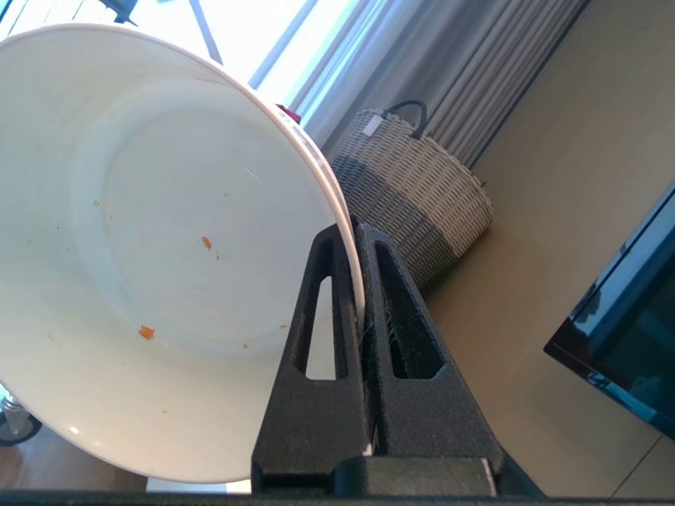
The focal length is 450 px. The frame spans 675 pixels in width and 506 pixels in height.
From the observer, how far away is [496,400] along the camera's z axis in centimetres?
93.1

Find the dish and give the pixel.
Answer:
(131, 246)

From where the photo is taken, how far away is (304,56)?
1.231m

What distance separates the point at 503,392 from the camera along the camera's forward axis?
3.026 feet

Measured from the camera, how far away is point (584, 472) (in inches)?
28.17

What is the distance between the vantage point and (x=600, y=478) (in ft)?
2.268

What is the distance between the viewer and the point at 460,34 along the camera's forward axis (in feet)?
4.018

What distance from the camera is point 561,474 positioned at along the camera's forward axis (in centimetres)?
74.4

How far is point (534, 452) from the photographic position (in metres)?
0.802
